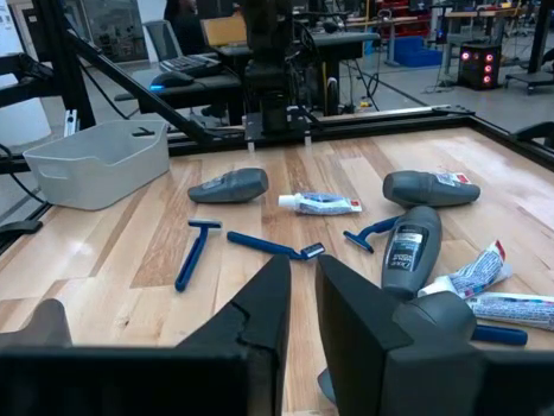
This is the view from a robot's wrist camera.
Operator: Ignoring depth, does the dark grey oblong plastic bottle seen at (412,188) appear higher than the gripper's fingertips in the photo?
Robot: yes
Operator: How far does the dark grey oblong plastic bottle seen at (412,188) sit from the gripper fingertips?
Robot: 14.9 in
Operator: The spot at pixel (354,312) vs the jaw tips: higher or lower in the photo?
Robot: lower
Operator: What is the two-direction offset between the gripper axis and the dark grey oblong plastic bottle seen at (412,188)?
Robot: right by 6.3 in, down by 3.4 in
